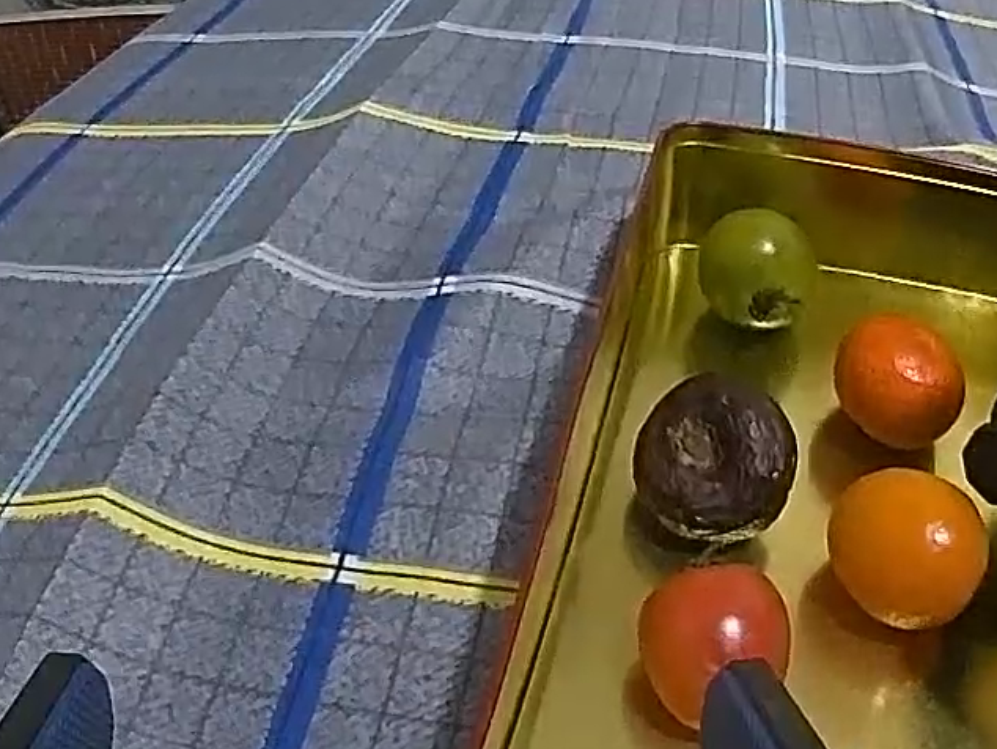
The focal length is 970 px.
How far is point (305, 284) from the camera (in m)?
0.311
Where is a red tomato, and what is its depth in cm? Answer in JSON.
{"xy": [708, 620], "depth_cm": 18.0}
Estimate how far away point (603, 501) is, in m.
0.239
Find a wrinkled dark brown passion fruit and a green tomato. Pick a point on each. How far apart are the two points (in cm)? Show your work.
Wrinkled dark brown passion fruit: at (716, 457), depth ≈ 21.6 cm
Green tomato: at (760, 265), depth ≈ 26.0 cm
Offset across the image ≈ 5.9 cm
Depth offset = 26.0 - 21.6 = 4.4 cm
Distance = √(offset across the image² + depth offset²) = √(5.9² + 4.4²) = 7.4 cm
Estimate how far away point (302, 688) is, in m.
0.212
